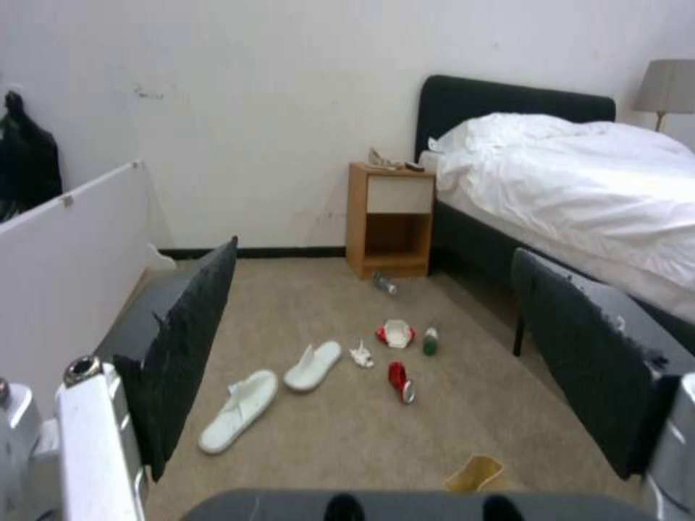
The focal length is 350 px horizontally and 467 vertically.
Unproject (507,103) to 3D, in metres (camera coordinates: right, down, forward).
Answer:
(0.990, -0.732, 2.189)

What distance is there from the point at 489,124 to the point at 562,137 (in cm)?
38.8

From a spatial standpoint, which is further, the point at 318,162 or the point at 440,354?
the point at 318,162

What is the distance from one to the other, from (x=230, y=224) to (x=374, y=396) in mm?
1207

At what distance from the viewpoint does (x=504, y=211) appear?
1365mm

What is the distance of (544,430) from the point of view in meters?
1.042

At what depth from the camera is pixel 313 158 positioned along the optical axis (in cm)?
200.3

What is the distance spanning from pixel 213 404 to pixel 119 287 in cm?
62.7

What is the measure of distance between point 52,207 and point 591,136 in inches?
90.34

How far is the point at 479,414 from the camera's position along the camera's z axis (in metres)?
1.080

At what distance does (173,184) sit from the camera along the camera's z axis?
1.827 meters

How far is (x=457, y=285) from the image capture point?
1925 millimetres

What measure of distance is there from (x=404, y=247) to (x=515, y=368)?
890 mm

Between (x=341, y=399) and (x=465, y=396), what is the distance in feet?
1.335

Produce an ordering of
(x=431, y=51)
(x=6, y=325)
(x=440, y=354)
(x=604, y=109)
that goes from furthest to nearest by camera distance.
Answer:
(x=604, y=109) → (x=431, y=51) → (x=440, y=354) → (x=6, y=325)

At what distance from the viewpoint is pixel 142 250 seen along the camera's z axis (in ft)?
5.498

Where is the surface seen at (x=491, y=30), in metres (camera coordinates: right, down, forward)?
(0.856, -1.029, 2.091)

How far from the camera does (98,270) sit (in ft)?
3.794

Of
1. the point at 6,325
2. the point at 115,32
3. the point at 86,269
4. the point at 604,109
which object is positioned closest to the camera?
the point at 6,325

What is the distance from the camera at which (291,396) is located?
3.556 ft

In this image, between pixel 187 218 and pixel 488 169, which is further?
pixel 187 218

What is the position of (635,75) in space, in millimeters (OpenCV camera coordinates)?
(1991, -955, 2419)

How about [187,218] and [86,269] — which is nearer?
[86,269]
